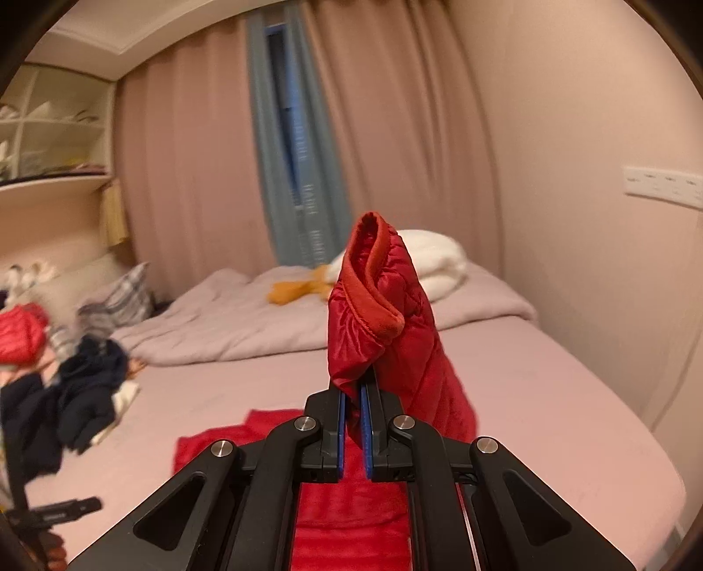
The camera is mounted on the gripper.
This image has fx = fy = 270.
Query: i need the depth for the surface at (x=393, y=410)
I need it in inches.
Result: 3.2 inches
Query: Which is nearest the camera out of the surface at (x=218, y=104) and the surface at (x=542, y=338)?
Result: the surface at (x=542, y=338)
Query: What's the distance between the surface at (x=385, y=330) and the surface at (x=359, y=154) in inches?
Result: 55.2 inches
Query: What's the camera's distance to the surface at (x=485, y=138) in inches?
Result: 47.3 inches
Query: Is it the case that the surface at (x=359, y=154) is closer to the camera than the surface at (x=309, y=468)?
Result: no
